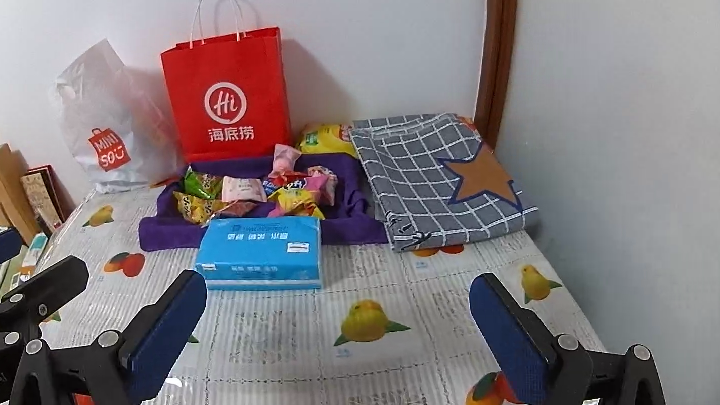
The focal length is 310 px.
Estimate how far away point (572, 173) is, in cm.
45.1
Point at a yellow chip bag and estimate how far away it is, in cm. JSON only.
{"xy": [320, 138], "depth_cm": 63.9}
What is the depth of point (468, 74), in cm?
66.5
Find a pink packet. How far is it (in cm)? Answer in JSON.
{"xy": [236, 188], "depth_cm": 50.7}
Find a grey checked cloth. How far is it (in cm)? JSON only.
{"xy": [400, 152], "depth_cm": 60.3}
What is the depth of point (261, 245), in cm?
36.2
